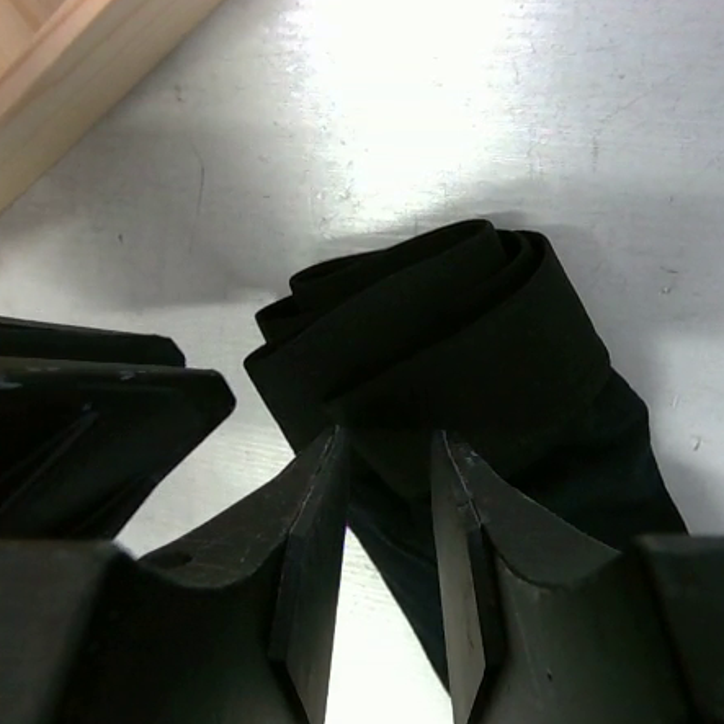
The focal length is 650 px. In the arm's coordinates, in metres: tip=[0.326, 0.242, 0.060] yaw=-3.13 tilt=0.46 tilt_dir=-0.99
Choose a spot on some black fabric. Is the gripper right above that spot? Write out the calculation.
Black fabric: at (456, 327)
Where the gripper would land: (388, 407)
Gap right in the image: about 0.013 m
Gap up in the image: about 0.018 m
Image right, in the arm's axes = (cos(yaw), sin(yaw)) = (cos(-3.13), sin(-3.13)) = (-1.000, -0.012)
Image up, in the arm's axes = (-sin(yaw), cos(yaw)) = (0.012, -1.000)
Move = gap right * image right + gap up * image up = 0.013 * (-1.000, -0.012) + 0.018 * (0.012, -1.000) = (-0.013, -0.018) m
Goal = tip + move = (0.326, 0.242) + (-0.013, -0.018) = (0.313, 0.224) m
Distance to move = sqrt((-0.013)^2 + (-0.018)^2) = 0.022 m
Lined up (within 0.02 m)? 0.022 >= 0.02, so no
